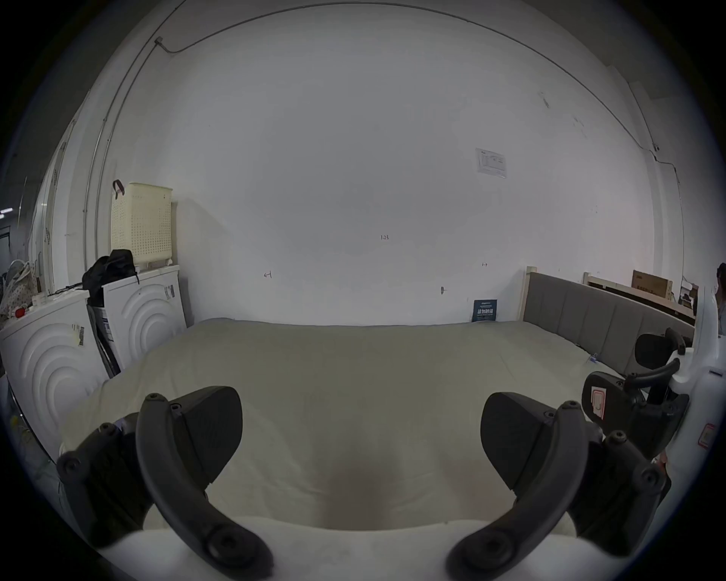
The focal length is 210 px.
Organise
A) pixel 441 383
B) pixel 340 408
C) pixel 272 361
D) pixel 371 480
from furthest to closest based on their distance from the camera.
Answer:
pixel 272 361 > pixel 441 383 > pixel 340 408 > pixel 371 480

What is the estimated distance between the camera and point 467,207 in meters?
1.061

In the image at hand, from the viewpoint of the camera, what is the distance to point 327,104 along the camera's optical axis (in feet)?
2.937

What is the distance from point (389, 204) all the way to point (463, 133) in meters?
0.672

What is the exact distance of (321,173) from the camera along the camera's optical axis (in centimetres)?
99.6

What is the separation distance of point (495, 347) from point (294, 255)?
107.4cm

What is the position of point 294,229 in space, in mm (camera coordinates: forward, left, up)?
(1059, 364, 324)

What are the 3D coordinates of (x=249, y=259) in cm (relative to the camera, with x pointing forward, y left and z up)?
(108.3, 63.6, 17.8)

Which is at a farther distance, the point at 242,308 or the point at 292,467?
the point at 242,308

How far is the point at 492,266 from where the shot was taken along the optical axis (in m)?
1.137

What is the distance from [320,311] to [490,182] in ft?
4.106

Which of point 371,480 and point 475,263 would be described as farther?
point 475,263

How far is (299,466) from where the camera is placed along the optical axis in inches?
12.75

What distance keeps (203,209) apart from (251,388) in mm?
1112

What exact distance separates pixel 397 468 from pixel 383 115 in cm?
146.2

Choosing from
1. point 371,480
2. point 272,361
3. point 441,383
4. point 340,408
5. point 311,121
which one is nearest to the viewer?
point 371,480

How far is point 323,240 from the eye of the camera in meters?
1.076

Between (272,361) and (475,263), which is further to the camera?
(475,263)

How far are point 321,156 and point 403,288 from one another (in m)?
0.841

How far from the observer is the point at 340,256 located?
3.603ft

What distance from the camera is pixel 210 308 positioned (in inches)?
44.69

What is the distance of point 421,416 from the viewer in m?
0.476

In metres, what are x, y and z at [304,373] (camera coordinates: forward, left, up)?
(0.662, 0.196, -0.271)
